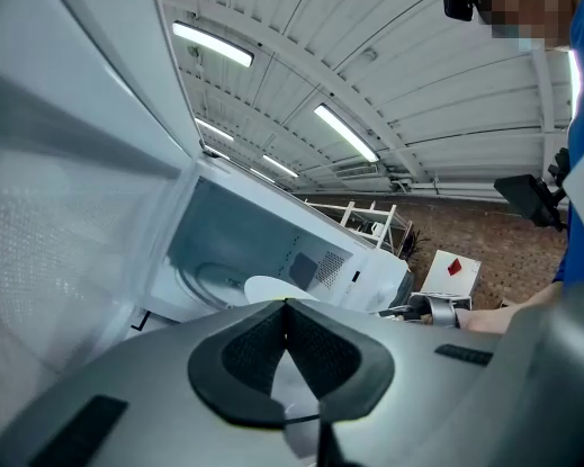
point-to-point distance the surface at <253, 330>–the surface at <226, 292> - 0.25 m
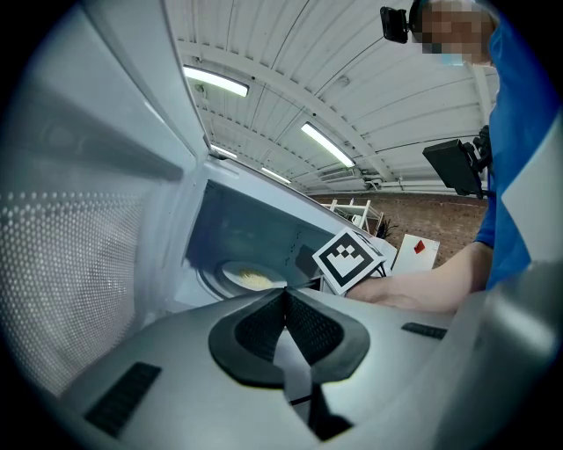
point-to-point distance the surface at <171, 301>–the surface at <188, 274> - 0.07 m
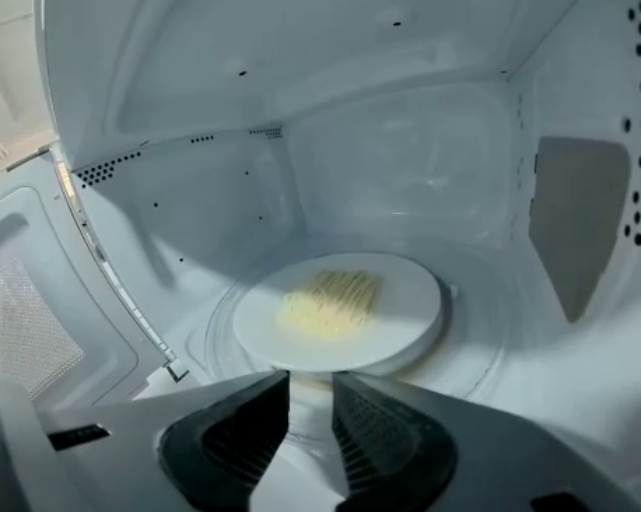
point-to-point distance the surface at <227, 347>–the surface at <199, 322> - 0.06 m
